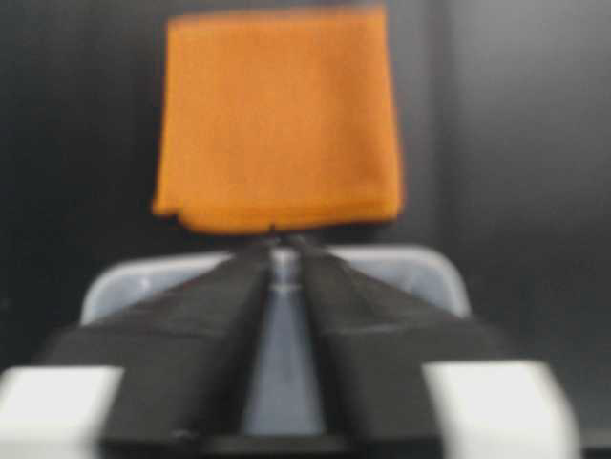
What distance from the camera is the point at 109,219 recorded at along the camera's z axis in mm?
395

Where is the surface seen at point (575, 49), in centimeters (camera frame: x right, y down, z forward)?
(18.5, -11.6, 39.9)

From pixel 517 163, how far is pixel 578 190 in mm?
40

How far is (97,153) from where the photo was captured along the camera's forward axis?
0.41m

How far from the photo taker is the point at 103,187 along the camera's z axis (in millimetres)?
399

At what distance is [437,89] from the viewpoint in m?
0.40

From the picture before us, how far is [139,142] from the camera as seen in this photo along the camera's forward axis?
40.4 centimetres

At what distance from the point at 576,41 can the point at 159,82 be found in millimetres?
279

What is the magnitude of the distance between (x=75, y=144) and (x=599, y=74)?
34.9 centimetres

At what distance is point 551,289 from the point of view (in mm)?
370

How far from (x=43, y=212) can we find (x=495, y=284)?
0.29 m

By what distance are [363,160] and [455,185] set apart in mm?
61

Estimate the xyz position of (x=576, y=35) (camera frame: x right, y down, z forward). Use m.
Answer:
(0.187, -0.126, 0.401)

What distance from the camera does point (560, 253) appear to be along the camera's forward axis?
0.37 metres

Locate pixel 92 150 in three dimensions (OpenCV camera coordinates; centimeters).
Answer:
(-13.5, -5.0, 40.6)

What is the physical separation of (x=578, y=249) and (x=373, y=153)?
0.456ft

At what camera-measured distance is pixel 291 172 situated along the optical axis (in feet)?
1.26

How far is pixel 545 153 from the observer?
0.39 metres
